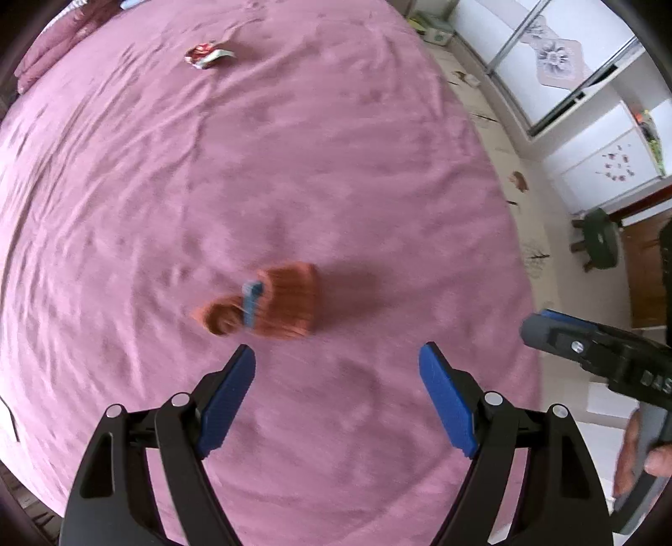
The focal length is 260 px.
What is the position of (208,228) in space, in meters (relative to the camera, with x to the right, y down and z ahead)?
(-0.114, -0.046, 0.206)

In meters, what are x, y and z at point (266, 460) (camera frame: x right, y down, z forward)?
(-0.061, 0.154, 0.177)

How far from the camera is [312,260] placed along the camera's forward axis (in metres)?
0.215

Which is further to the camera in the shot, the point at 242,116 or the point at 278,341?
the point at 242,116

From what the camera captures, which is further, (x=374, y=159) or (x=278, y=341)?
(x=374, y=159)

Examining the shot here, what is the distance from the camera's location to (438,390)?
0.092m

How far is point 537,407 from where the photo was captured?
22.8 centimetres

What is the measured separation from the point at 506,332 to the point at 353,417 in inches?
7.33

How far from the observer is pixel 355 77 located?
261 millimetres

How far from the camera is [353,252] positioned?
22.1 cm

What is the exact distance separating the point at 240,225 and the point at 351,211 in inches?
3.95

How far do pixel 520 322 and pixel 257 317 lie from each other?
27.9cm

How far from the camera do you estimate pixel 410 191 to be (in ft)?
0.796

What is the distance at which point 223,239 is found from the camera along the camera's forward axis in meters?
0.207

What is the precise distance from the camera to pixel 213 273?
20.1cm

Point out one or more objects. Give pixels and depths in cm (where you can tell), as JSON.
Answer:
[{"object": "pink bedspread", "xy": [294, 147], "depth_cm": 23.1}, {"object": "green stool", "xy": [598, 237]}, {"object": "crumpled red-and-white wrapper", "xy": [208, 53]}]

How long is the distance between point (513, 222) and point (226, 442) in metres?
0.404
